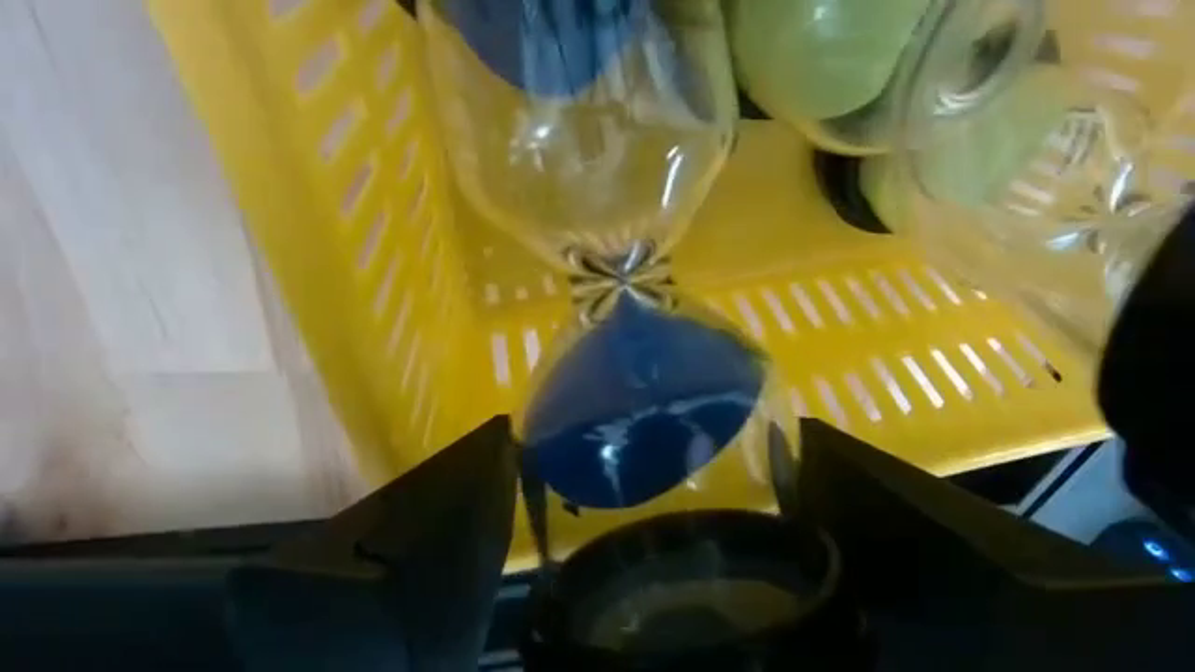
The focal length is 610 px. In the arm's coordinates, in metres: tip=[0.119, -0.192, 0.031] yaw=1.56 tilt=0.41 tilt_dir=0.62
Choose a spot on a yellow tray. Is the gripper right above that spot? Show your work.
Yellow tray: pixel (424, 305)
Where the gripper would land: (597, 302)
Gap right in the picture ≈ -0.037 m
Gap up in the picture ≈ 0.018 m
Picture right, in the arm's axes = (cos(yaw), sin(yaw)) = (cos(1.56), sin(1.56)) = (0.011, 1.000)
Picture up, in the arm's axes = (-sin(yaw), cos(yaw)) = (-1.000, 0.011)
Move = gap right * picture right + gap up * picture up = -0.037 * (0.011, 1.000) + 0.018 * (-1.000, 0.011) = (-0.018, -0.037) m
New position = tip + move = (0.119, -0.192) + (-0.018, -0.037) = (0.101, -0.229) m
Length of the move = sqrt((-0.018)^2 + (-0.037)^2) = 0.041 m
Lined up (within 0.02 m)? 0.041 >= 0.02, so no
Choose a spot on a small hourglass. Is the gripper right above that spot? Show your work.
Small hourglass: pixel (587, 101)
Where the gripper would land: (597, 302)
Gap right in the picture ≈ -0.011 m
Gap up in the picture ≈ 0.058 m
Picture right, in the arm's axes = (cos(yaw), sin(yaw)) = (cos(1.56), sin(1.56)) = (0.011, 1.000)
Picture up, in the arm's axes = (-sin(yaw), cos(yaw)) = (-1.000, 0.011)
Move = gap right * picture right + gap up * picture up = -0.011 * (0.011, 1.000) + 0.058 * (-1.000, 0.011) = (-0.058, -0.010) m
New position = tip + move = (0.119, -0.192) + (-0.058, -0.010) = (0.061, -0.202) m
Length of the move = sqrt((-0.058)^2 + (-0.010)^2) = 0.059 m
Lined up (within 0.02 m)? 0.059 >= 0.02, so no
